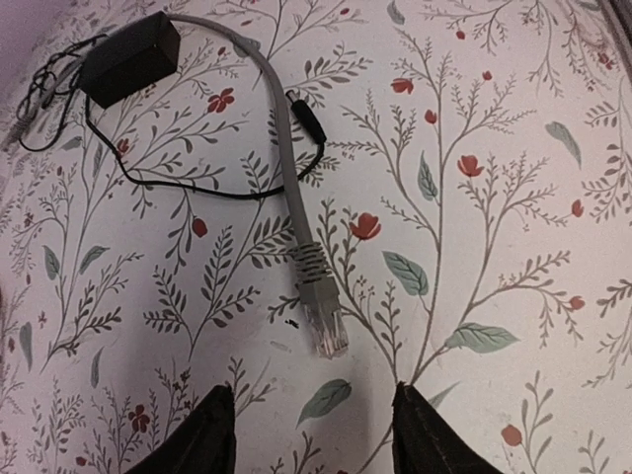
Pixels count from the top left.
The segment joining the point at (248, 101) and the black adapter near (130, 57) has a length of 0.09 m.
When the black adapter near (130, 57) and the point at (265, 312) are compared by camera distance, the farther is the black adapter near (130, 57).
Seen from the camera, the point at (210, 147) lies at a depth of 0.17 m.
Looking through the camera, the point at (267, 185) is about 0.16 m away.
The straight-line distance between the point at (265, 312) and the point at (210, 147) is 0.09 m.
